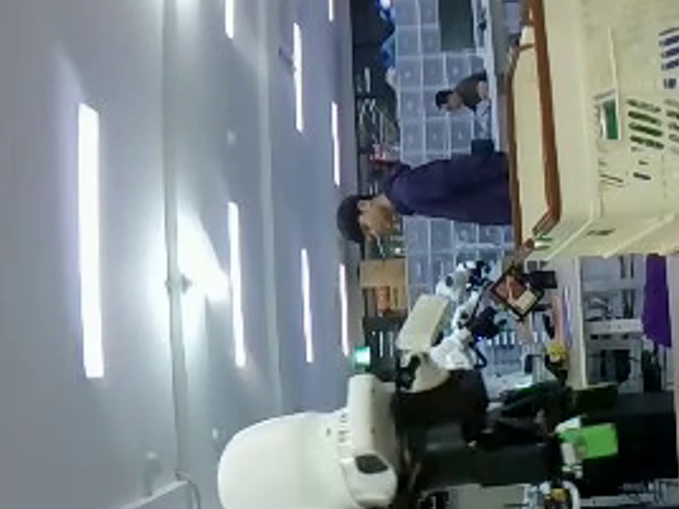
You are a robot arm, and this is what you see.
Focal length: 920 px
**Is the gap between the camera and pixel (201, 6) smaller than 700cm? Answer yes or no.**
Yes

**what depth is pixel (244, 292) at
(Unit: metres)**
5.36

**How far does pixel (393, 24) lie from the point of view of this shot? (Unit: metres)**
6.52

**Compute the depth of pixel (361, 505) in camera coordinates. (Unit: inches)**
28

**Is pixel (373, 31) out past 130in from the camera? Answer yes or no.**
Yes

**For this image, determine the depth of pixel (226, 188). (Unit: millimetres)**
5133

